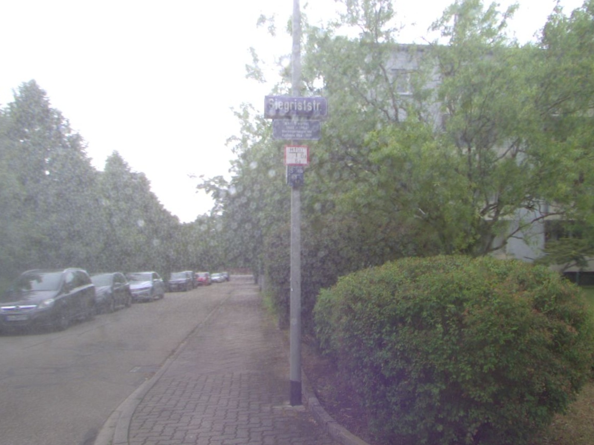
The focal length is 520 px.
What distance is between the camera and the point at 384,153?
797cm

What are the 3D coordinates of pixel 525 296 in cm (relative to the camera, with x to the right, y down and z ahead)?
(145, 46, 336)

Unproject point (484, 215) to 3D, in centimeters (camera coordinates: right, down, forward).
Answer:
(319, -11, 908)

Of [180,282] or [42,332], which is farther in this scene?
[180,282]

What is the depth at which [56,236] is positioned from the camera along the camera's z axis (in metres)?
24.6

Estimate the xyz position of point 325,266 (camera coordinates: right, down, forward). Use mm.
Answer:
(345, 516, 6269)

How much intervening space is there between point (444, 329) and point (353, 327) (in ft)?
2.67

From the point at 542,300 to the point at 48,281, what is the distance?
15284 mm

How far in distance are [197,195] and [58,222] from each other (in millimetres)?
5628

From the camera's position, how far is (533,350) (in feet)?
10.7

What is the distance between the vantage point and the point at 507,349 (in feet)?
10.5

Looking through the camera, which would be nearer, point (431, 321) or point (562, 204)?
point (431, 321)

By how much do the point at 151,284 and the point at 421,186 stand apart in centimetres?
1958

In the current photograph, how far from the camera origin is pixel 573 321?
3604mm

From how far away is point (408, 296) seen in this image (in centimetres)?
354

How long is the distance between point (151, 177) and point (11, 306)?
4473 cm

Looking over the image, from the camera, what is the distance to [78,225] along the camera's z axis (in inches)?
997

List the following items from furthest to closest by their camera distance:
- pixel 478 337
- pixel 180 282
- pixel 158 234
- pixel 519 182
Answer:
pixel 158 234
pixel 180 282
pixel 519 182
pixel 478 337

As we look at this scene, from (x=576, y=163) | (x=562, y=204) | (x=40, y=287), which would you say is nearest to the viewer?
(x=576, y=163)

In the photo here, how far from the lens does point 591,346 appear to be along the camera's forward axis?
3535 mm

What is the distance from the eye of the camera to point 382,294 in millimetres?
3741

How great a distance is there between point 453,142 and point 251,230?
1457cm

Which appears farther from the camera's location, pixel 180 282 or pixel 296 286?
pixel 180 282
